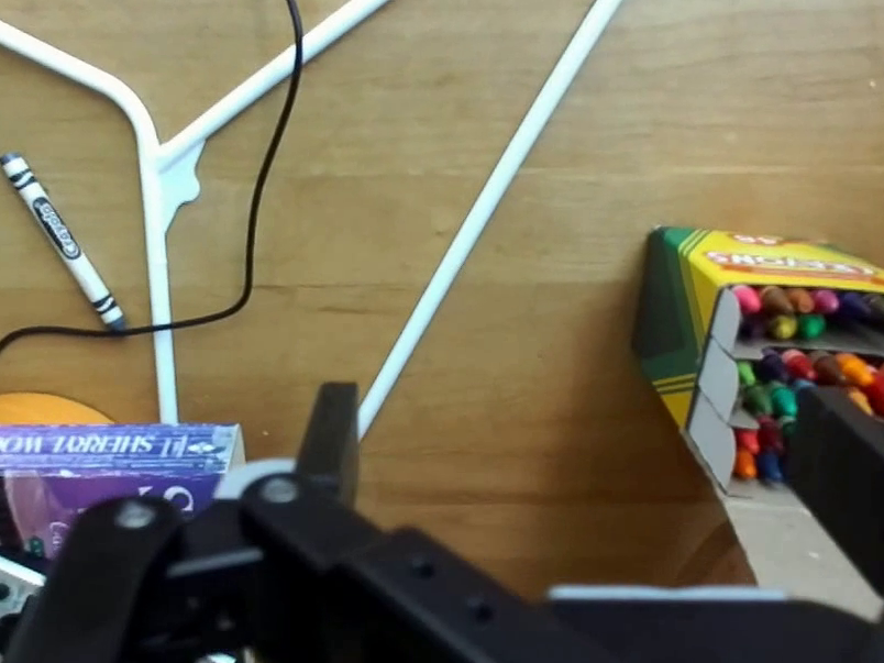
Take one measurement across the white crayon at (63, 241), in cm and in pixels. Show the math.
Actual size ≈ 8.5 cm
Endpoints: (6, 154), (121, 329)
Apparent size = √((121 − 6)² + (329 − 154)²) = 209 px
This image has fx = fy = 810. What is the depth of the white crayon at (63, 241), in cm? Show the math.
Distance = focal length × actual size / apparent size = 810 × 8.5 / 209 = 32.9 cm
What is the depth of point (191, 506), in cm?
30.0
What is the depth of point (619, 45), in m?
0.318
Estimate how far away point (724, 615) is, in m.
0.093
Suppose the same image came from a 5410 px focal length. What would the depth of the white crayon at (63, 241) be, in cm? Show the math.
Distance = focal length × actual size / apparent size = 5410 × 8.5 / 209 = 220.0 cm
